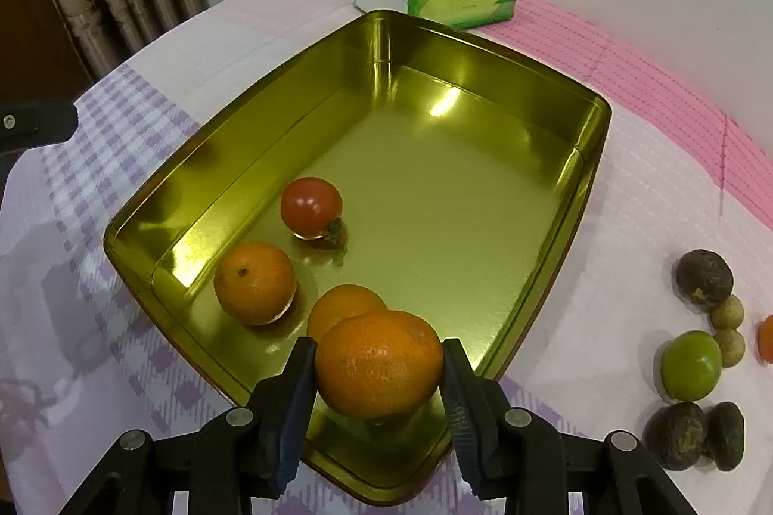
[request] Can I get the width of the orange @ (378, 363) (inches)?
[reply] I'd put it at 1.4 inches.
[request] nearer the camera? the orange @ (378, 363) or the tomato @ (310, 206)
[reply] the orange
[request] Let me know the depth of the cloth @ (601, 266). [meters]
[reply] Somewhere near 0.179 meters.
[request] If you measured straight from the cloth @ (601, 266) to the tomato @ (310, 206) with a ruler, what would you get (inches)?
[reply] It's about 6.3 inches.
